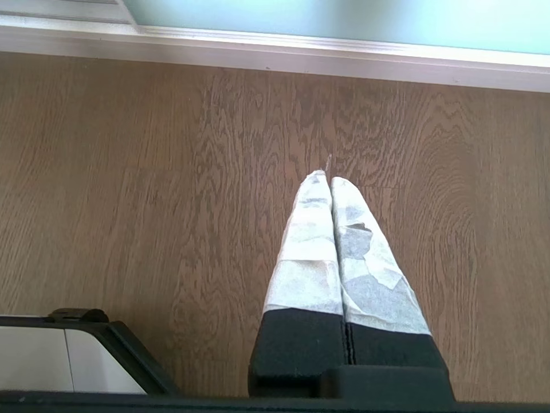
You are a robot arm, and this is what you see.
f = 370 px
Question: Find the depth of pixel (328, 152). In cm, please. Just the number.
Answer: 68.3

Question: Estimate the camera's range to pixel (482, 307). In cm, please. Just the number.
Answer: 61.7

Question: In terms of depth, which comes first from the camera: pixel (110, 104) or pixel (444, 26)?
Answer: pixel (444, 26)

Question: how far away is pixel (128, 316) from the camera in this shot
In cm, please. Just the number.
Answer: 63.7

